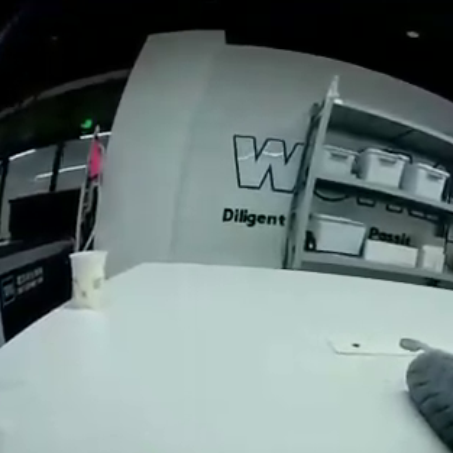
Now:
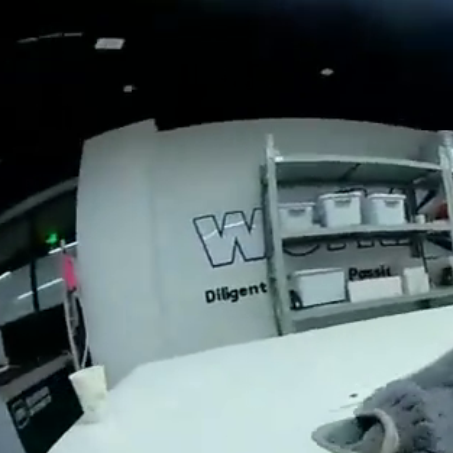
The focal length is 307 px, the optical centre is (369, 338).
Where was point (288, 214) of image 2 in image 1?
[330, 157]
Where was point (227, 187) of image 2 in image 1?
[277, 115]
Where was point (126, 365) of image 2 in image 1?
[129, 260]
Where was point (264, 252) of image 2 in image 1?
[293, 187]
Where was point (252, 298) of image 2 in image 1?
[268, 228]
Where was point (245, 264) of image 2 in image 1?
[271, 193]
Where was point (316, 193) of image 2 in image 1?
[362, 144]
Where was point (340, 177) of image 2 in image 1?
[392, 137]
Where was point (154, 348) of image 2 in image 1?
[159, 251]
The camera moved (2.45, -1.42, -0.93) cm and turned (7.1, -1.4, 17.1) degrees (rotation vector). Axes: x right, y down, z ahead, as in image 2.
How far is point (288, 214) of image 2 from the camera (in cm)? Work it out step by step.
Same point in image 1: (330, 157)
Lens distortion: too large to triangulate
Depth ≈ 202.9 cm
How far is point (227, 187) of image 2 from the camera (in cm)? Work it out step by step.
Same point in image 1: (277, 115)
Lens distortion: too large to triangulate
Depth ≈ 218.7 cm
